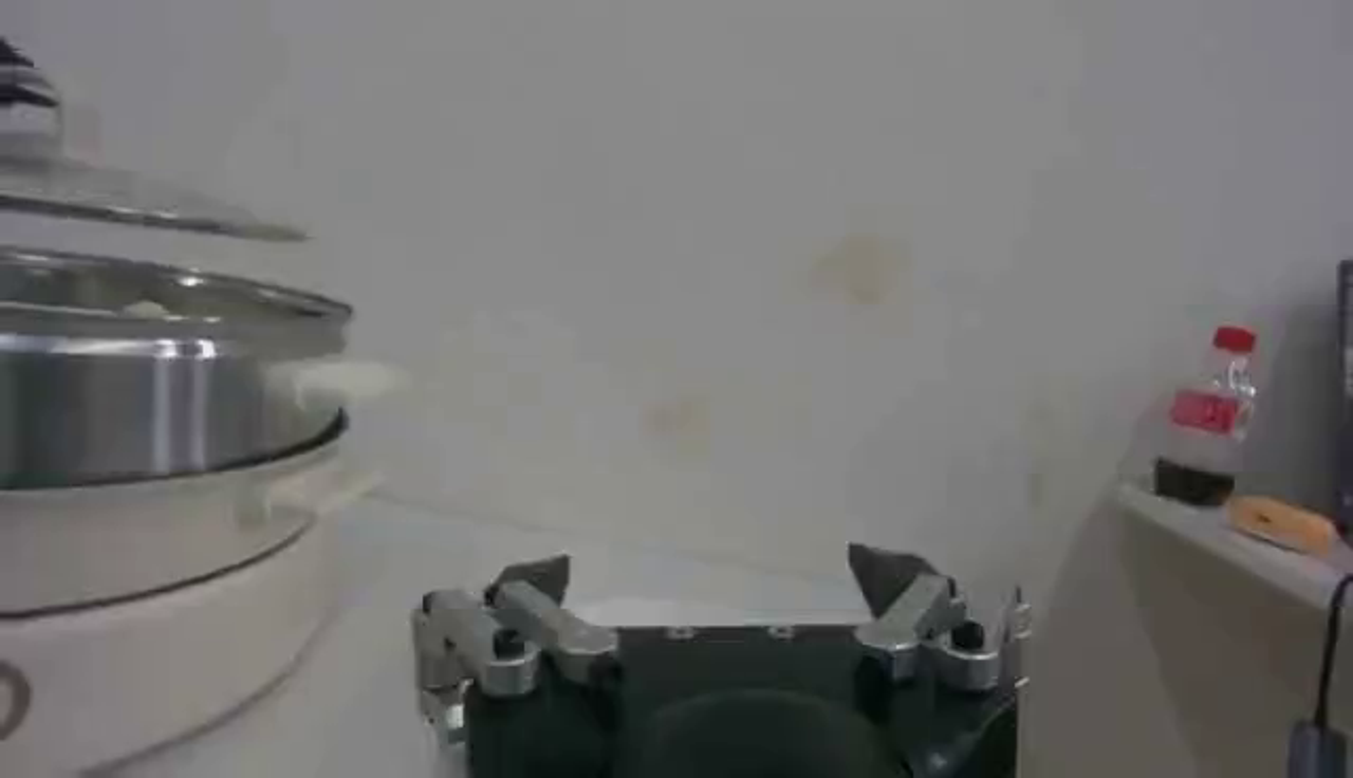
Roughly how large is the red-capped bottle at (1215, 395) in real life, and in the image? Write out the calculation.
True span ≈ 16.5 cm
Opposite edges: (1187, 501), (1234, 327)
Apparent span = √((1234 - 1187)² + (501 - 327)²) = 180 px
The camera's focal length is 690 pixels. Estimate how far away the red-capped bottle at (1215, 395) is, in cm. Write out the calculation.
Distance from the camera = focal length · true span / apparent span = 690 · 16.5 / 180 = 63.2 cm
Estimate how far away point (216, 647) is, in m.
0.355
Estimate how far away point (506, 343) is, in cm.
69.7
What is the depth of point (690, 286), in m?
0.682
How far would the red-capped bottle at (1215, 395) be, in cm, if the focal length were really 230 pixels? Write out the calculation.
Distance from the camera = focal length · true span / apparent span = 230 · 16.5 / 180 = 21.1 cm
